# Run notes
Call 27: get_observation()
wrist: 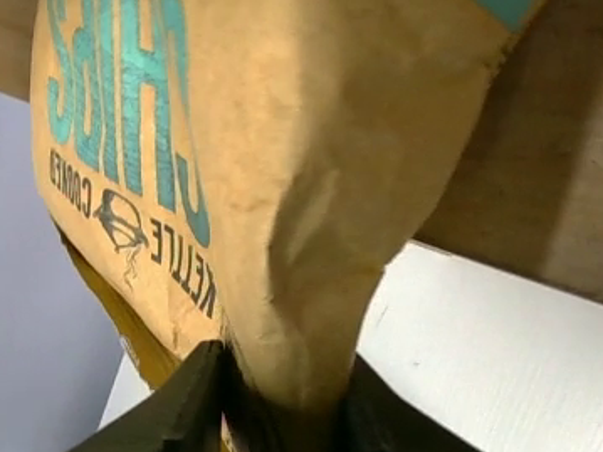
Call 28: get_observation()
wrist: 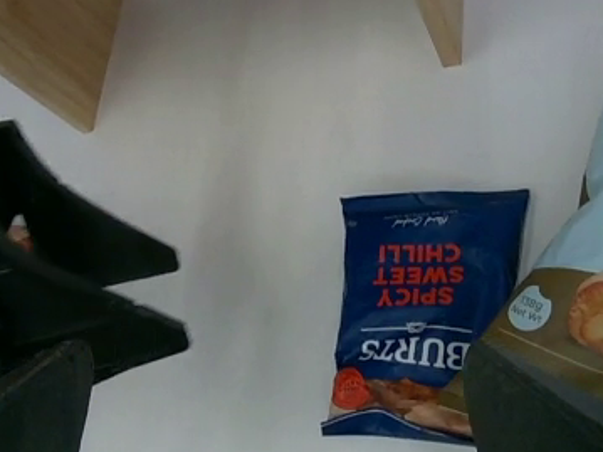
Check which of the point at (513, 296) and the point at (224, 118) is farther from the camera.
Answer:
point at (224, 118)
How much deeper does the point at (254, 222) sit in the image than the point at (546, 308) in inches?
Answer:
7.7
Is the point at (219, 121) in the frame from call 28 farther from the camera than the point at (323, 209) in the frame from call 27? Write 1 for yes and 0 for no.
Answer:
1
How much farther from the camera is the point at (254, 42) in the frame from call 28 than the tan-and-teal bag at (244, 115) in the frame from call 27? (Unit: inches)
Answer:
21.2
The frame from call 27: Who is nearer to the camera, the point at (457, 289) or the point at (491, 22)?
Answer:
point at (491, 22)
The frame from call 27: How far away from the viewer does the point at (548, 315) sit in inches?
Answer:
14.7
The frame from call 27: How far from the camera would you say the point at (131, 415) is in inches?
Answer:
3.9
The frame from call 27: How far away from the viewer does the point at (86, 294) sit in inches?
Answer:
28.4
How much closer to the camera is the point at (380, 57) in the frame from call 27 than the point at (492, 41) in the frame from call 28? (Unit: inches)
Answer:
17.2
